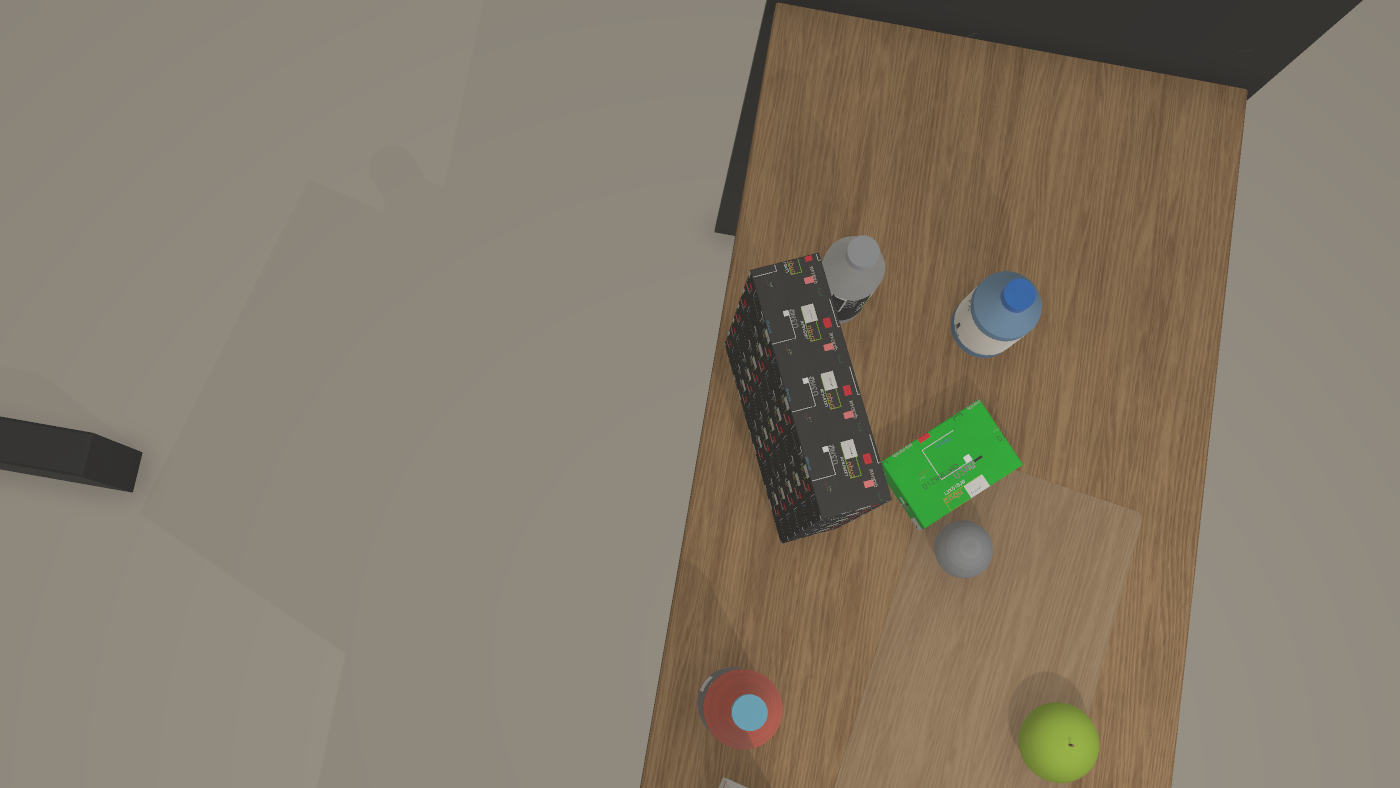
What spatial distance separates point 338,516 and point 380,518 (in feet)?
0.217

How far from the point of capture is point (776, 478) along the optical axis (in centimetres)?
134.6

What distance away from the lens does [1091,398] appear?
1481 millimetres

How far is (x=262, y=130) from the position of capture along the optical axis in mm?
2392

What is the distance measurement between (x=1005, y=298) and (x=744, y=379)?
25.7cm

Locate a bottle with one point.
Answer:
(739, 707)

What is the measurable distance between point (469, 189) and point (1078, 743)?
1.440 m

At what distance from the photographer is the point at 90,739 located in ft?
7.268

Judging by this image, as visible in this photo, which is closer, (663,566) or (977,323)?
(977,323)

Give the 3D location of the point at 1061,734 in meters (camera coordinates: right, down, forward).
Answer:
(0.339, 0.319, 1.353)

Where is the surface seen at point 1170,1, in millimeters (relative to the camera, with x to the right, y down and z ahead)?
(453, -378, 1391)

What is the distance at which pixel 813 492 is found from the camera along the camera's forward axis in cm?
115.3

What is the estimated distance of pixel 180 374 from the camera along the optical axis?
91.22 inches

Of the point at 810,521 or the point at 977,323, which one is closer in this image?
the point at 810,521

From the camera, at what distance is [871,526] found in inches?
56.94

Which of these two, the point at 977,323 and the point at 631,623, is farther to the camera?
the point at 631,623

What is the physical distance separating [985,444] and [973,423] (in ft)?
0.078

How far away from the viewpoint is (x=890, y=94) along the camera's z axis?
152.5 cm
